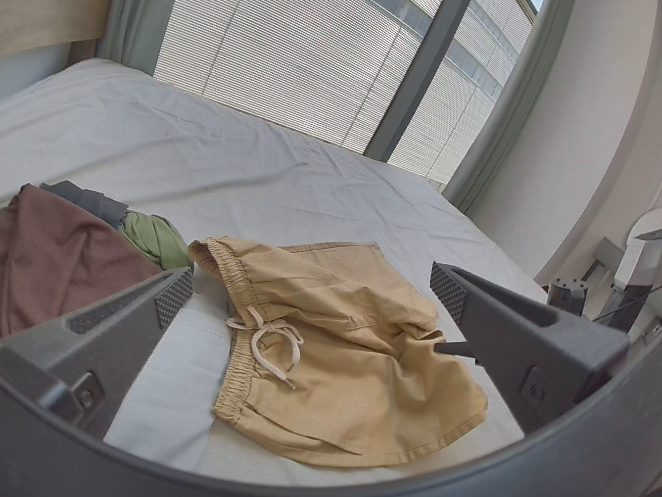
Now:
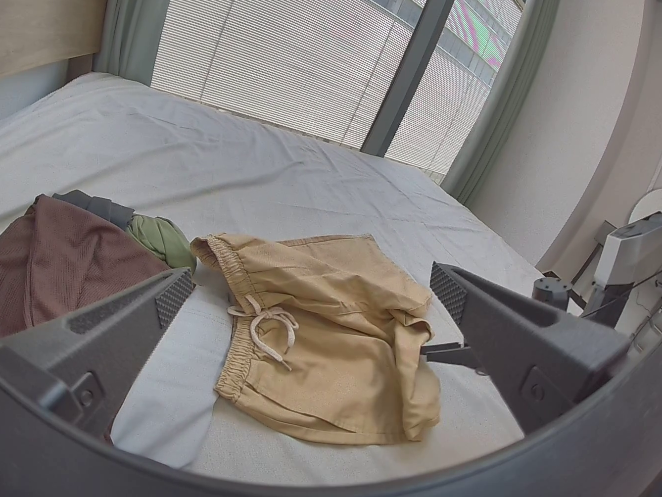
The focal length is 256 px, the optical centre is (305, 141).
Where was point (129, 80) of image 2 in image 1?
[131, 68]
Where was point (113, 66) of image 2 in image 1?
[116, 53]
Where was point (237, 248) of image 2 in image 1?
[240, 255]
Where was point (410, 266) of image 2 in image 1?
[415, 276]
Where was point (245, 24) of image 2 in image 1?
[254, 18]
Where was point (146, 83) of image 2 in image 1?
[149, 73]
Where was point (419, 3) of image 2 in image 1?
[427, 11]
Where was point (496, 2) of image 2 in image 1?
[504, 14]
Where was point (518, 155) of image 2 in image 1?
[521, 167]
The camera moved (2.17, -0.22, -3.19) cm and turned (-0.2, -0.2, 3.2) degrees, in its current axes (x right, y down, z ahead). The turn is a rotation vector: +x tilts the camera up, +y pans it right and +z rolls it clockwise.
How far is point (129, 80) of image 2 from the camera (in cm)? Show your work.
Same point in image 1: (131, 68)
Lens distortion: too large to triangulate
Depth ≈ 97.5 cm
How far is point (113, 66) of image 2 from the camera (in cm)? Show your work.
Same point in image 1: (116, 53)
Lens distortion: too large to triangulate
Depth ≈ 92.5 cm
